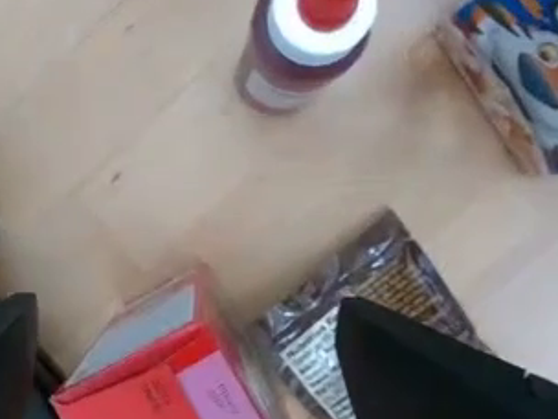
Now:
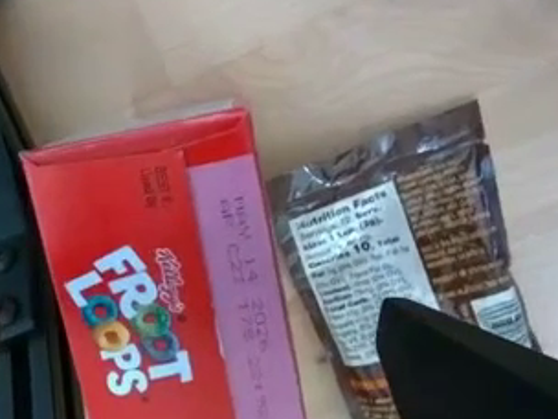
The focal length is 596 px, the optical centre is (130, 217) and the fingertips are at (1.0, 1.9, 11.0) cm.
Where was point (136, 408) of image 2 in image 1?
out of view
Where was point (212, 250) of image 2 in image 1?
out of view
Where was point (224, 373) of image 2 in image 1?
out of view
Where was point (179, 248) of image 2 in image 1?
out of view
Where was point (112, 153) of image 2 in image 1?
[117, 379]
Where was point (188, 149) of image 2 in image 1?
[171, 361]
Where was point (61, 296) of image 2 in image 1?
out of view
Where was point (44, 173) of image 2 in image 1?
[71, 409]
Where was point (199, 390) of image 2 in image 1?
out of view
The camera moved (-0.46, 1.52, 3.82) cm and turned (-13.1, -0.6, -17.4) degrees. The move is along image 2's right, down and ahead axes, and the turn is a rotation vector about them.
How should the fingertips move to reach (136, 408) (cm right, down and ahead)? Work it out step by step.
In image 1: out of view, so can't triangulate
Estimated depth ≈ 11.7 cm
Right of the camera = (x - centre x) · depth / focal length = (136 - 130) · 11.7 / 596 = 0.1 cm
Down from the camera = (y - centre y) · depth / focal length = (408 - 217) · 11.7 / 596 = 3.7 cm
From the fingertips = (right, down, depth) - fingertips = (0.1, 3.7, 11.7) - (1.0, 1.9, 11.0) = (-0.9, 1.8, 0.7) cm
Between the fingers? no
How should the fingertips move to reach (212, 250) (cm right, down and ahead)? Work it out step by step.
In image 1: out of view, so can't triangulate
Estimated depth ≈ 10.7 cm
Right of the camera = (x - centre x) · depth / focal length = (212 - 130) · 10.7 / 596 = 1.5 cm
Down from the camera = (y - centre y) · depth / focal length = (250 - 217) · 10.7 / 596 = 0.6 cm
From the fingertips = (right, down, depth) - fingertips = (1.5, 0.6, 10.7) - (1.0, 1.9, 11.0) = (0.5, -1.3, -0.3) cm
Between the fingers? maybe
